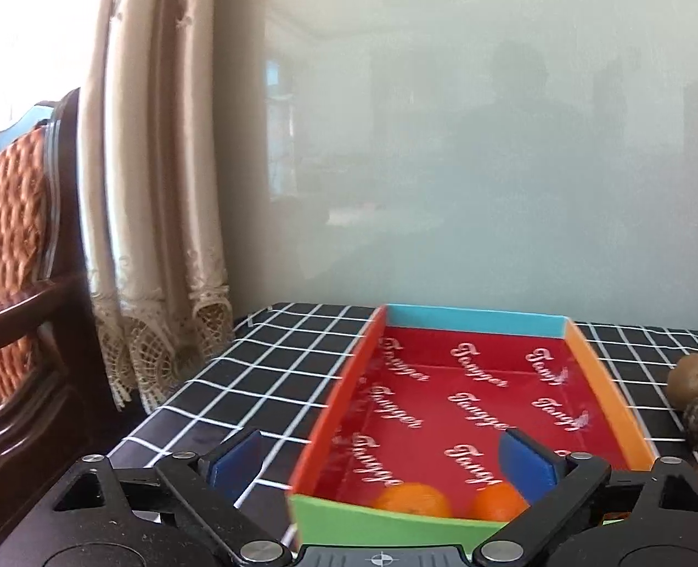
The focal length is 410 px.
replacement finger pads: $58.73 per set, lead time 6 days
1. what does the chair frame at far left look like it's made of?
It looks like dark, polished wood.
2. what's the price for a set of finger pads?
$58.73 per set
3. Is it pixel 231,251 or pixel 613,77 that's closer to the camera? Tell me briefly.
Pixel 613,77 is closest.
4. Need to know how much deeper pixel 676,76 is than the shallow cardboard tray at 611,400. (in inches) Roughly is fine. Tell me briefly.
Pixel 676,76 is 7 in farther back.
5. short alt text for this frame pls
A robot gripper faces a shallow, colourful box holding orange fruit on a black and white checked tablecloth.
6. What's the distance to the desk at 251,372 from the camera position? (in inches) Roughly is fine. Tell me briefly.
15 in.
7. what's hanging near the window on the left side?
a beige curtain with a lace edge
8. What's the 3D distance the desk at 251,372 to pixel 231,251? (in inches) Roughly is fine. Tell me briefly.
I get 13 in.
